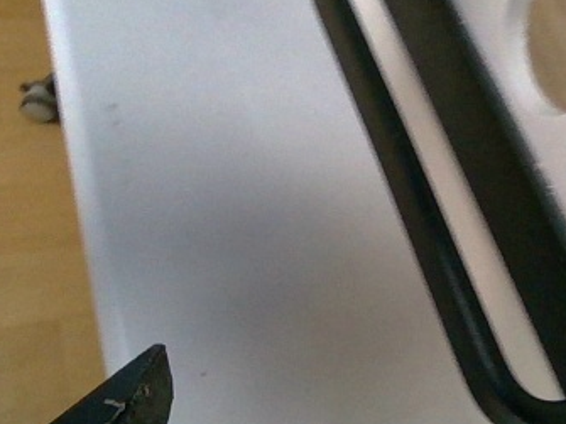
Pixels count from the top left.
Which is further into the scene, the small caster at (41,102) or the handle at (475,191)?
The small caster is more distant.
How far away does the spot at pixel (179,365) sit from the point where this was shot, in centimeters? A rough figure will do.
About 31 centimeters from the camera.
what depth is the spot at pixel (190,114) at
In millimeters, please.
Its depth is about 377 millimeters.
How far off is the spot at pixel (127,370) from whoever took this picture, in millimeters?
Its depth is about 94 millimeters.
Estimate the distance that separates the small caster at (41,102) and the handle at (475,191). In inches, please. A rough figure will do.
48 inches
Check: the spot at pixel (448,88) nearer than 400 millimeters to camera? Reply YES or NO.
YES
